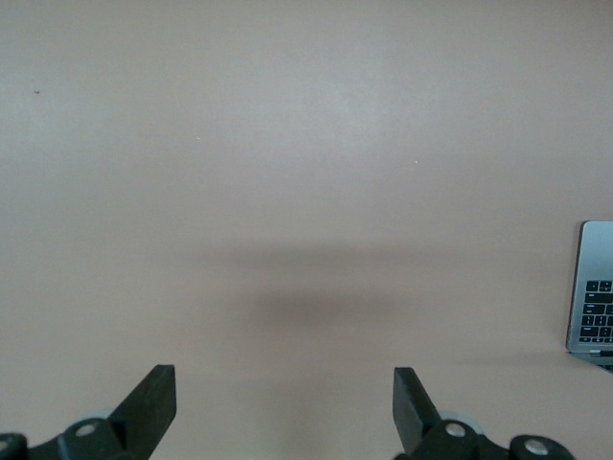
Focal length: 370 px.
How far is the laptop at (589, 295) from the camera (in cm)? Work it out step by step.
Real size ≈ 22.5 cm
Edge pixels: (589, 221), (589, 361)
Size in pixels = 361 - 221 = 140 px
Depth = focal length × real size / size in pixels = 370 × 22.5 / 140 = 59.5 cm
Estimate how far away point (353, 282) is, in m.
0.590
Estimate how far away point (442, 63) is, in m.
0.529
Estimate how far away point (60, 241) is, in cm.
60.7
